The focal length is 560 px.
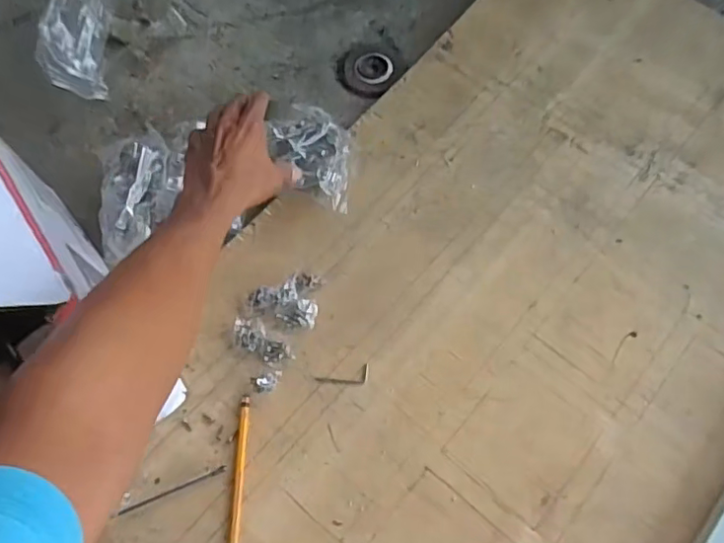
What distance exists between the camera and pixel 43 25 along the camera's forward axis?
64.0 centimetres

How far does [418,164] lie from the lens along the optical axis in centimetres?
65.0

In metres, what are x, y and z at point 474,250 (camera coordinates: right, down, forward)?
(0.121, -0.023, 0.605)

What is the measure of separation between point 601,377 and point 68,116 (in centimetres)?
68.3

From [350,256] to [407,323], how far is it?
96 mm

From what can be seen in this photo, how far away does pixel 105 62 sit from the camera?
71.0 cm

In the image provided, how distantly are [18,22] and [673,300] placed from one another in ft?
2.908

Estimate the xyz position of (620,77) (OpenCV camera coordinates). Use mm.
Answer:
(309, -231, 674)

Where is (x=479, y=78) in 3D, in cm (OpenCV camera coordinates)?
(14.4, -23.5, 68.8)

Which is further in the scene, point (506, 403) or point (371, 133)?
point (371, 133)

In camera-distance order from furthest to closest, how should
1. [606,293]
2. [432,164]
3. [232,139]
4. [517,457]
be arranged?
[432,164] > [606,293] > [517,457] > [232,139]

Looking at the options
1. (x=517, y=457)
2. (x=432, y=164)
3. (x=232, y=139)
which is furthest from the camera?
(x=432, y=164)

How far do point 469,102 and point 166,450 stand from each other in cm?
50.7

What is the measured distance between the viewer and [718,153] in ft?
2.083

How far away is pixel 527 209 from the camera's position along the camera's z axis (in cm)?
61.9

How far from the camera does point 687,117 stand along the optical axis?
649mm

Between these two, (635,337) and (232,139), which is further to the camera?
(635,337)

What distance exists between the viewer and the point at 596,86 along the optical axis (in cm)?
67.3

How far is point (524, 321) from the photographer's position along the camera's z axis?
22.33 inches

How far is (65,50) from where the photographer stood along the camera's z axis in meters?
0.655

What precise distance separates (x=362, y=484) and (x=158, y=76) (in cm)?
55.4

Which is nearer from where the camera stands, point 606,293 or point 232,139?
point 232,139

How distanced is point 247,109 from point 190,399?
0.917 ft
